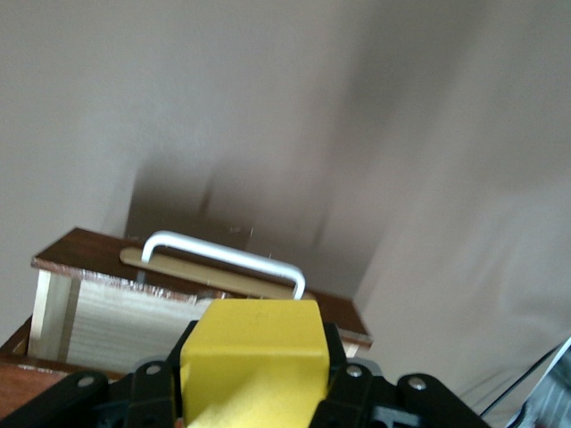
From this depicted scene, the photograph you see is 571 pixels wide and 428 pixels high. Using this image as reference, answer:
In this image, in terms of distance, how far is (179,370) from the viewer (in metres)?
0.12

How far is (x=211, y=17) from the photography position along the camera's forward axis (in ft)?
1.31

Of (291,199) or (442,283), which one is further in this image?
(442,283)

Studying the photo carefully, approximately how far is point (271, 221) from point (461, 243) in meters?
0.30

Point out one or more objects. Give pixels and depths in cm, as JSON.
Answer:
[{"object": "yellow block", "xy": [255, 358], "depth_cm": 11.9}, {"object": "open drawer", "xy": [126, 322], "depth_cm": 39.4}, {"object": "handle", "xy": [223, 258], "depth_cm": 34.3}]

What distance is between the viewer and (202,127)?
44.3 cm

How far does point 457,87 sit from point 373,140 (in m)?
0.13

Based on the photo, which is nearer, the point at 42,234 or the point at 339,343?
the point at 339,343

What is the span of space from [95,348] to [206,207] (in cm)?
21.7

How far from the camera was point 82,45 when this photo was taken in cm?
39.9

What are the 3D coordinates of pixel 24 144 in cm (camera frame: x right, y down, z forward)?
(-33.2, -9.0, 43.2)

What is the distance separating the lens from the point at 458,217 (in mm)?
518

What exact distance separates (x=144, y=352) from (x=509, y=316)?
58.9 centimetres

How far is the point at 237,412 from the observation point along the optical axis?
4.80 inches

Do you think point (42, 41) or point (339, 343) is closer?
point (339, 343)

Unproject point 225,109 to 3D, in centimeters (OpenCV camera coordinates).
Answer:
(-7.9, -13.5, 43.7)

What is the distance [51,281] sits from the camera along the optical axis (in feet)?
1.06

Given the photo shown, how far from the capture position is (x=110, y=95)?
42.0 centimetres
